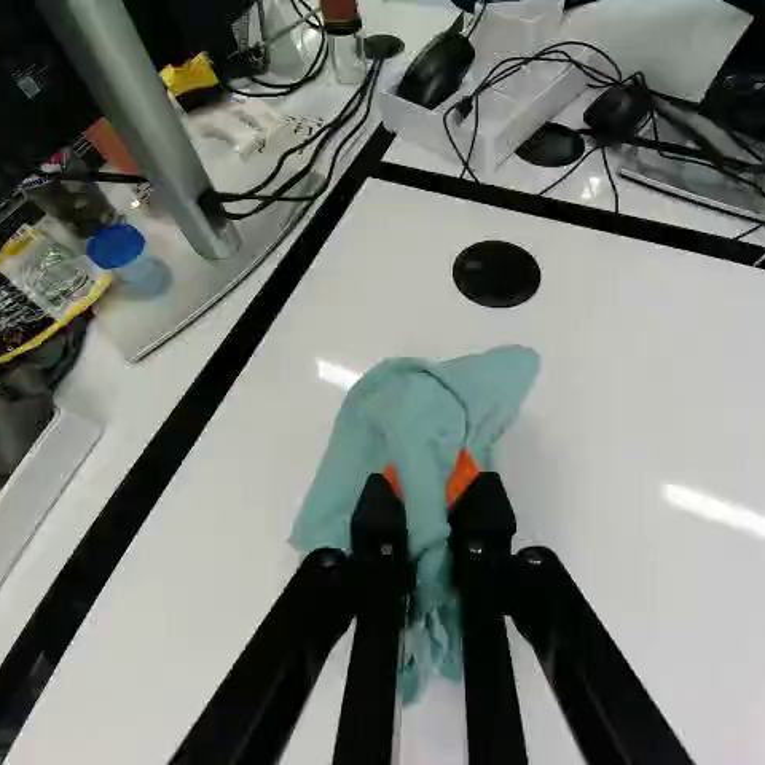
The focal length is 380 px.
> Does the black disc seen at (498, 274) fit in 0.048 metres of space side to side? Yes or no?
No
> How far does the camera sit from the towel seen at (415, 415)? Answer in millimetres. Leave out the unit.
147
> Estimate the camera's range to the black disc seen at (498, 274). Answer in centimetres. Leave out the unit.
38.7
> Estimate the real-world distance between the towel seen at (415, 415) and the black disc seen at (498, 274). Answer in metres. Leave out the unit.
0.285
